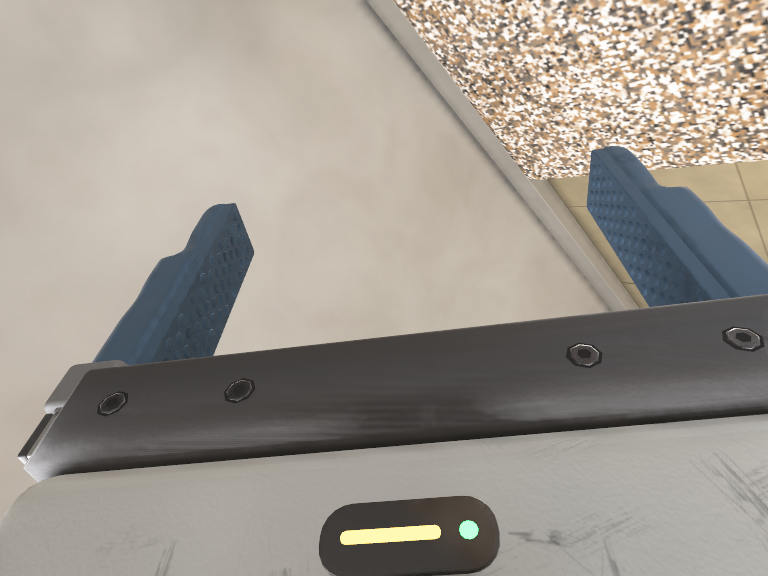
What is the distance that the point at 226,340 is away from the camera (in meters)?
1.308

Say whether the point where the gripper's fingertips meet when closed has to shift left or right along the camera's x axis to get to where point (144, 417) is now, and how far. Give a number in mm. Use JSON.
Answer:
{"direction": "left", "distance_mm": 44}

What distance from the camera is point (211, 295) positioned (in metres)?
0.136

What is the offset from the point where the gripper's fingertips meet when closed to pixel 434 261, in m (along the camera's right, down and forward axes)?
(0.171, -0.067, 1.614)

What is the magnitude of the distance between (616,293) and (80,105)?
2.317 meters

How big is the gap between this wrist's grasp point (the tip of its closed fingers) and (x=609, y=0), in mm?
162

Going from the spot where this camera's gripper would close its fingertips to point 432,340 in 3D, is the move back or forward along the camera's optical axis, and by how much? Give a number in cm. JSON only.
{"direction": "back", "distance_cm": 8.4}

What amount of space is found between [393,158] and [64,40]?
908 mm

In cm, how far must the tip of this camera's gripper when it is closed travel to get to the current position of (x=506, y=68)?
18.5

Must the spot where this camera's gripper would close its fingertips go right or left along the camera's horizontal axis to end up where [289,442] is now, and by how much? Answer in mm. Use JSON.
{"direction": "left", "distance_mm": 21}

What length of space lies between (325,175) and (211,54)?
16.57 inches

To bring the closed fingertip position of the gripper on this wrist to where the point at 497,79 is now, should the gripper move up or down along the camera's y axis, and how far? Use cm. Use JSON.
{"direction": "up", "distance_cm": 10.3}

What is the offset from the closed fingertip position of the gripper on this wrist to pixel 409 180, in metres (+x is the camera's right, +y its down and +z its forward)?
(0.076, -0.331, 1.504)

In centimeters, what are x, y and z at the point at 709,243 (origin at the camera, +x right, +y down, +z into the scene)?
(6.7, -0.9, 10.4)

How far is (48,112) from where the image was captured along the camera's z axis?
1021mm

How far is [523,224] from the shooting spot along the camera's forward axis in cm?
209.4

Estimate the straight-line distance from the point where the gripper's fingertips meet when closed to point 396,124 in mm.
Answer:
1531

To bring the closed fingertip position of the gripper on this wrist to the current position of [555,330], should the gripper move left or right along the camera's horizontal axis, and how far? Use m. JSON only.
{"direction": "right", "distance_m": 0.017}

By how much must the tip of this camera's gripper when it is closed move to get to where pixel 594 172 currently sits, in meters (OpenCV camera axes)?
(0.053, -0.007, -0.014)

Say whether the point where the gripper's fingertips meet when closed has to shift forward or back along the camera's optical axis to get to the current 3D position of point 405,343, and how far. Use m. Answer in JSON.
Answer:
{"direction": "back", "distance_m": 0.084}
